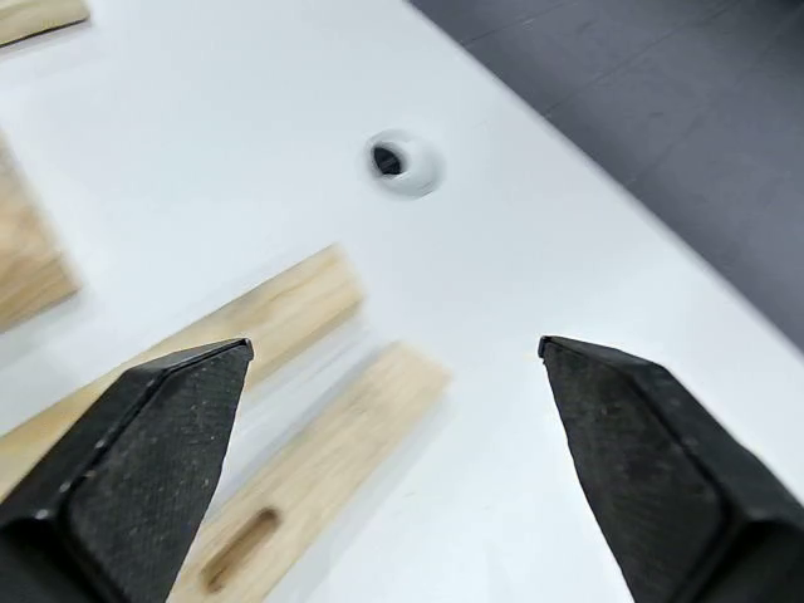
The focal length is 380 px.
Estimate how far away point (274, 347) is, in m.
0.167
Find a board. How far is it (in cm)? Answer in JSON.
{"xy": [244, 549], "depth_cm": 14.8}
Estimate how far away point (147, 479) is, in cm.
6.1
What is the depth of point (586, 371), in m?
0.081
